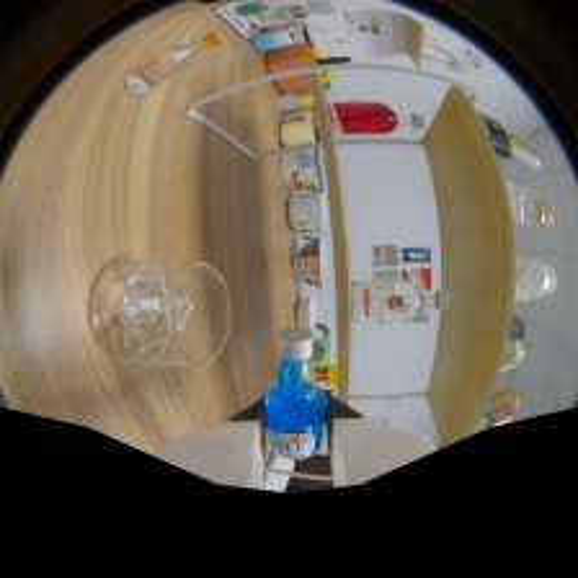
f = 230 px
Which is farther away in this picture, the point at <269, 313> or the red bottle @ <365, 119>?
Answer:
The point at <269, 313>
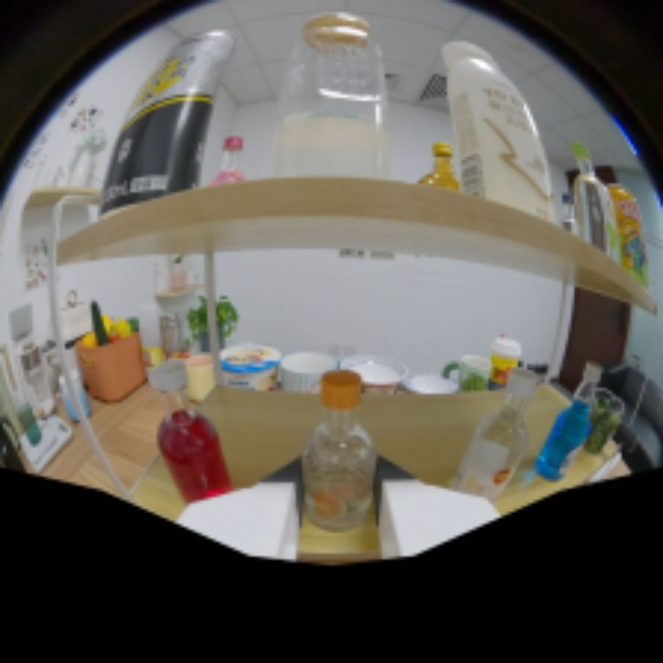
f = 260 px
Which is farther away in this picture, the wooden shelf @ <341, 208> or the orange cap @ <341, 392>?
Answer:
The orange cap
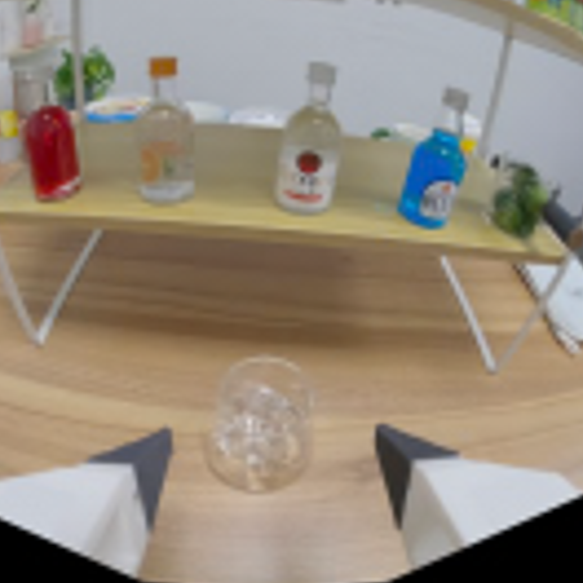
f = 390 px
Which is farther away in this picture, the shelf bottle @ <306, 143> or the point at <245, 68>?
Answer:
The point at <245, 68>
